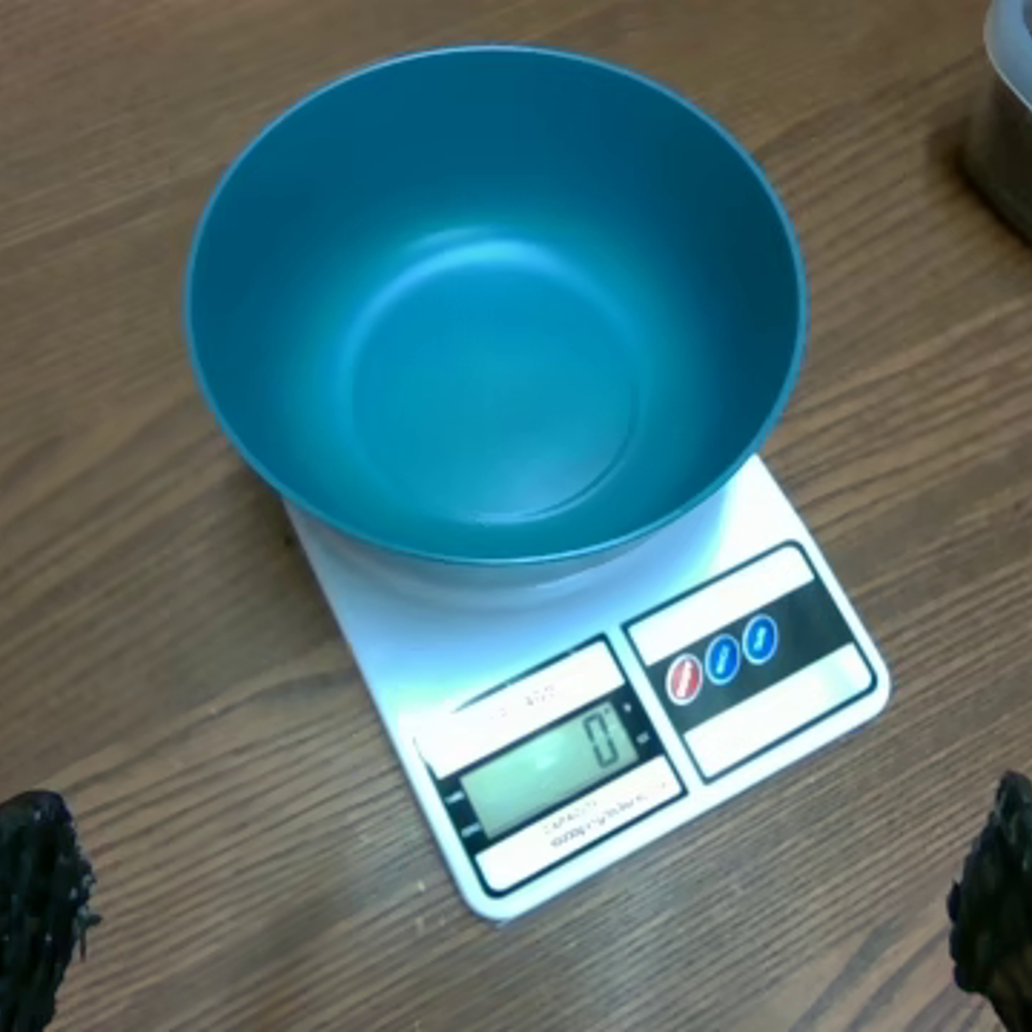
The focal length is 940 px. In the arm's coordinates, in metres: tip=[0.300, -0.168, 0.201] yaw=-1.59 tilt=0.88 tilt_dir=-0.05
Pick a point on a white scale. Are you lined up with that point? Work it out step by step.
White scale: at (603, 692)
Spot straight below the gripper: (506, 906)
Error right in the picture: about 0.029 m
Error up in the picture: about 0.063 m
Picture right, in the arm's axes = (cos(yaw), sin(yaw)) = (cos(-1.59), sin(-1.59)) = (-0.019, -1.000)
Picture up, in the arm's axes = (-sin(yaw), cos(yaw)) = (1.000, -0.019)
Move = error right * picture right + error up * picture up = 0.029 * (-0.019, -1.000) + 0.063 * (1.000, -0.019) = (0.062, -0.030) m
New position = tip + move = (0.300, -0.168) + (0.062, -0.030) = (0.362, -0.198) m
Distance to move = sqrt(0.062^2 + (-0.030)^2) = 0.069 m
Lined up (within 0.02 m)? 0.069 >= 0.02, so no
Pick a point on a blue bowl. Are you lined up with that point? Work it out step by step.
Blue bowl: at (500, 305)
Spot straight below the gripper: (506, 906)
Error right in the picture: about -0.007 m
Error up in the picture: about 0.189 m
Picture right, in the arm's axes = (cos(yaw), sin(yaw)) = (cos(-1.59), sin(-1.59)) = (-0.019, -1.000)
Picture up, in the arm's axes = (-sin(yaw), cos(yaw)) = (1.000, -0.019)
Move = error right * picture right + error up * picture up = -0.007 * (-0.019, -1.000) + 0.189 * (1.000, -0.019) = (0.189, 0.003) m
New position = tip + move = (0.300, -0.168) + (0.189, 0.003) = (0.489, -0.165) m
Distance to move = sqrt(0.189^2 + 0.003^2) = 0.189 m
Lined up (within 0.02 m)? 0.189 >= 0.02, so no
